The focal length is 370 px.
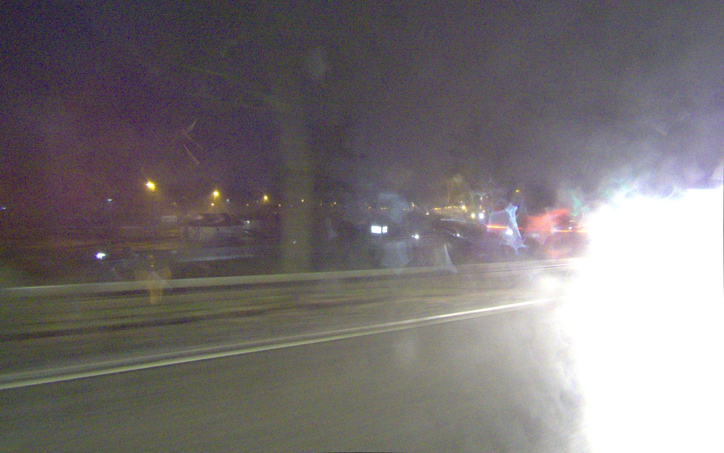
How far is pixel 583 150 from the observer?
12450 mm

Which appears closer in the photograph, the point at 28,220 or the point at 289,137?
the point at 289,137

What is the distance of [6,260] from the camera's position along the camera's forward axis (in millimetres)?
7662

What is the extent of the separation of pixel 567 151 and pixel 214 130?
10.7 m

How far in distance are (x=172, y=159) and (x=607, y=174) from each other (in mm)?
14417

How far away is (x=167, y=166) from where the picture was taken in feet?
39.1

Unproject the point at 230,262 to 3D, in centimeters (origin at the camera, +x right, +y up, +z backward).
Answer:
(-330, -79, -913)

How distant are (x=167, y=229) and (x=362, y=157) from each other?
9.65m

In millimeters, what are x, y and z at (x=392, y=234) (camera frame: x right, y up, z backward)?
(1065, -181, -14282)

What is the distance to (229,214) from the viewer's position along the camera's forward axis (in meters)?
10.2

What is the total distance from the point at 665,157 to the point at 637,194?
20727mm

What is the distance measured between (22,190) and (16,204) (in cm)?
163

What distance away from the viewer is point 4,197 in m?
8.65

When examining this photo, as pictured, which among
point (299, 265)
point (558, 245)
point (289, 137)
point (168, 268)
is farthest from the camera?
point (558, 245)

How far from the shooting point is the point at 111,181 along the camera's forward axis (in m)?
11.5

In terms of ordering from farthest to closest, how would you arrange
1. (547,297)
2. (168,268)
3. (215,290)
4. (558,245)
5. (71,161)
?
1. (558,245)
2. (71,161)
3. (168,268)
4. (547,297)
5. (215,290)

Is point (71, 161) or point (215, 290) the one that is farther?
point (71, 161)

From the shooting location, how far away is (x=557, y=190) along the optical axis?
21.4 metres

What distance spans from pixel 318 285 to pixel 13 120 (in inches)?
309

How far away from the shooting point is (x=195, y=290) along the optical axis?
16.0 ft

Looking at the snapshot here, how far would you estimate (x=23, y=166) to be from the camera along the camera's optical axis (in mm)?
10292

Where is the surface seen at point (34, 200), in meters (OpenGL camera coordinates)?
(-7.68, 0.64, -8.62)

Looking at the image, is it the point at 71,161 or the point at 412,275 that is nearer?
the point at 412,275
